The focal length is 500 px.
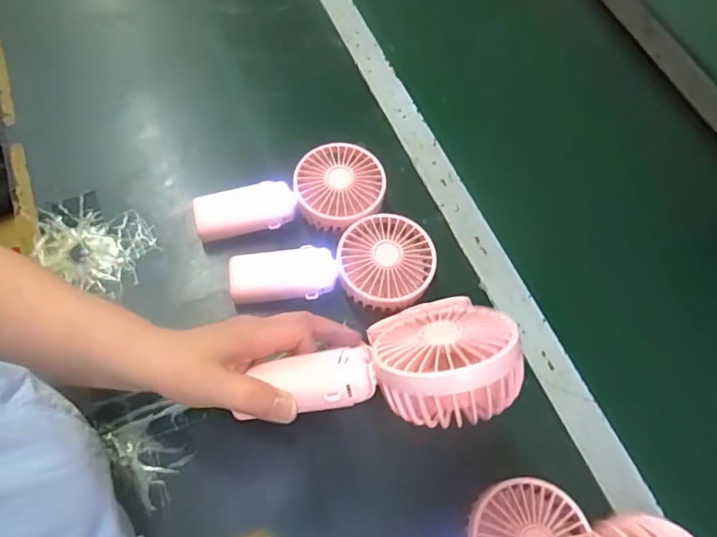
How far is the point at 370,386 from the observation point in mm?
310

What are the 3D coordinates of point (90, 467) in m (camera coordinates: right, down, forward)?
(-0.152, 0.113, 0.277)

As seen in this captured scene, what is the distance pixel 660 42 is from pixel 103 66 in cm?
67.5

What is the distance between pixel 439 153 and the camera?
56.3cm

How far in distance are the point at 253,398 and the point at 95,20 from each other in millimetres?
529

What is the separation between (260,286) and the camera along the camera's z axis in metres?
0.446

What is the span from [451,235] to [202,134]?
32.2 cm

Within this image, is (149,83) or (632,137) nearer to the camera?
(149,83)

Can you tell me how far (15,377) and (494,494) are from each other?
0.331 m

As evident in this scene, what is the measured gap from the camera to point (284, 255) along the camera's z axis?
455 millimetres

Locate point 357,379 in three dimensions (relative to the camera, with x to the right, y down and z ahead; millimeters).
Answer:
(-1, 68, 309)

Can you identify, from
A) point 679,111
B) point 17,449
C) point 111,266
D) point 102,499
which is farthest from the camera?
point 679,111

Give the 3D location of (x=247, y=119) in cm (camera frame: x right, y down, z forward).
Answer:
(-13.4, -18.0, 59.8)

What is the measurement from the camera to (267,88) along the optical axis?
59.9 centimetres

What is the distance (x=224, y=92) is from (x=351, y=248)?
285 millimetres

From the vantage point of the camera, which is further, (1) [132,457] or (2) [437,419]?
(1) [132,457]

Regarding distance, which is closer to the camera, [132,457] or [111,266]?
[132,457]

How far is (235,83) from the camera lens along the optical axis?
597 mm

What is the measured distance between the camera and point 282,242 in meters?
0.466

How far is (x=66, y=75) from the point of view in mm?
575

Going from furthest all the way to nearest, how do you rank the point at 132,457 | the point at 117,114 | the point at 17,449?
the point at 117,114 > the point at 132,457 > the point at 17,449

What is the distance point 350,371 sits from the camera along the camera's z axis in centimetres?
31.5

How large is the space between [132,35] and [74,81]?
87 mm
